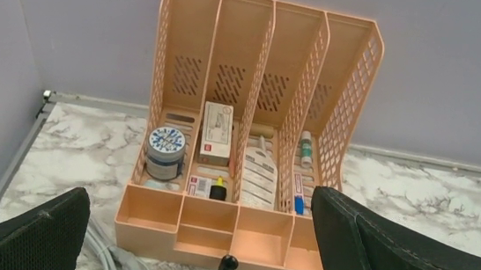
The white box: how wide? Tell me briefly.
The width of the white box is 5.1 cm.
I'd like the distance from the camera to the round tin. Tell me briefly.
From the lens, the round tin is about 61.7 cm away.
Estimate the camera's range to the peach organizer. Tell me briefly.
From the viewpoint of this photo, the peach organizer is 62.9 cm away.
